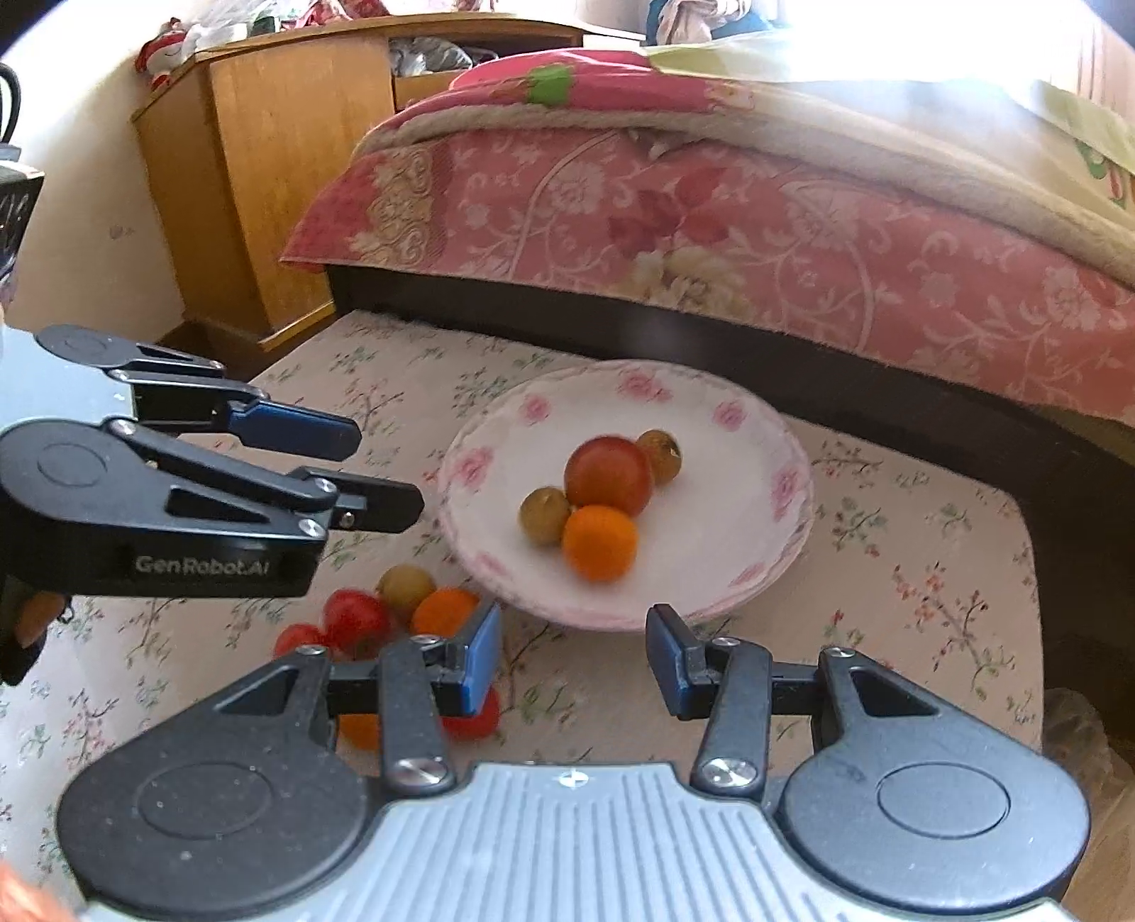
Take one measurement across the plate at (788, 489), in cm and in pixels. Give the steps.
True size: about 17.4 cm
Opposite edges: (436, 496), (811, 496)
Apparent size = 811 - 436 = 375 px
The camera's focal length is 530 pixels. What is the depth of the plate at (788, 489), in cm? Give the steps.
Distance from the camera = focal length * true size / apparent size = 530 * 17.4 / 375 = 24.6 cm
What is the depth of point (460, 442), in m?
0.270
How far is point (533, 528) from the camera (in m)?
0.243
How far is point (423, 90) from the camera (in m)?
0.755
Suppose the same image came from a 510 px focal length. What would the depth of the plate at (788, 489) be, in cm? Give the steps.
Distance from the camera = focal length * true size / apparent size = 510 * 17.4 / 375 = 23.7 cm
